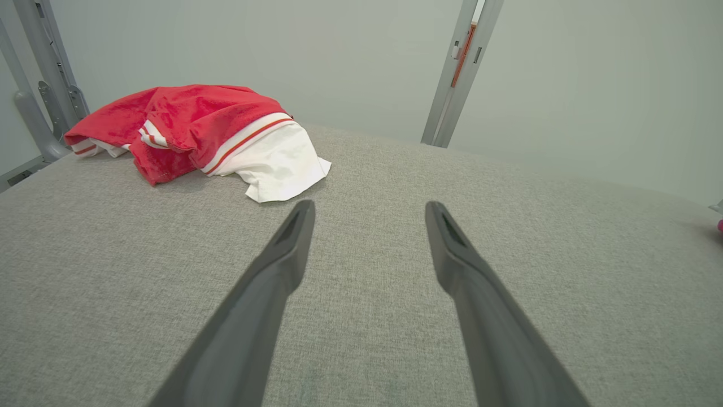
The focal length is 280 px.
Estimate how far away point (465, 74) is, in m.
0.666
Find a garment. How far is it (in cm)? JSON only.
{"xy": [189, 128], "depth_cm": 24.9}
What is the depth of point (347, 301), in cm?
19.7
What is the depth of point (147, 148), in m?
0.261
